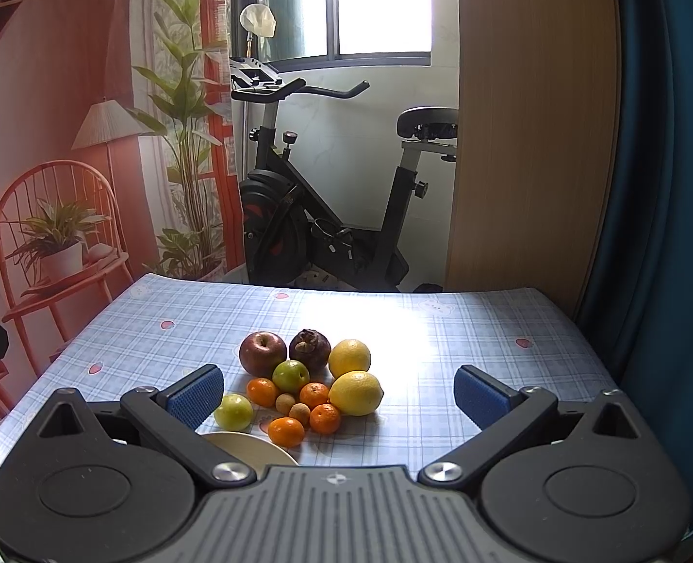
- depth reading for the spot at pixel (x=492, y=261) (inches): 28.5
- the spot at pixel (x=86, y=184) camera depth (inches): 31.7
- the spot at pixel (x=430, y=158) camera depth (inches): 51.7
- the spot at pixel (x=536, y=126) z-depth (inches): 22.2
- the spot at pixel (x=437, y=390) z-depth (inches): 18.1
